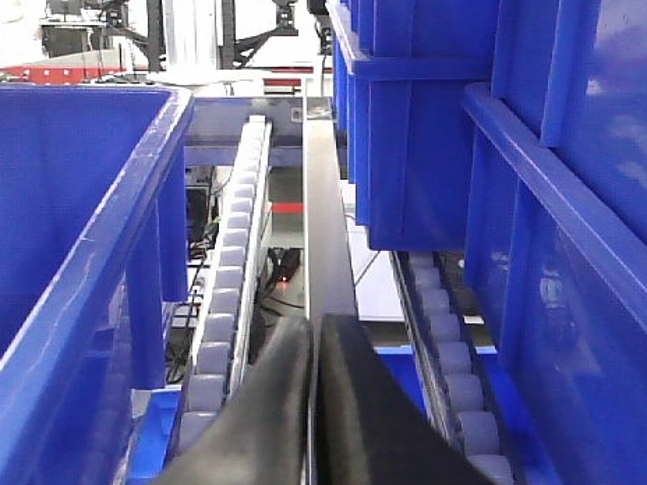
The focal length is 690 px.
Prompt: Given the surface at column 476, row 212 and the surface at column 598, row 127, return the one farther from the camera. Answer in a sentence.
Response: The farther one is the surface at column 476, row 212.

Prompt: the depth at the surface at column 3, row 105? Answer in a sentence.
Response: I'd say 48.0 centimetres.

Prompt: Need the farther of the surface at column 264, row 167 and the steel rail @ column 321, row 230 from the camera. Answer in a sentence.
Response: The surface at column 264, row 167 is farther.

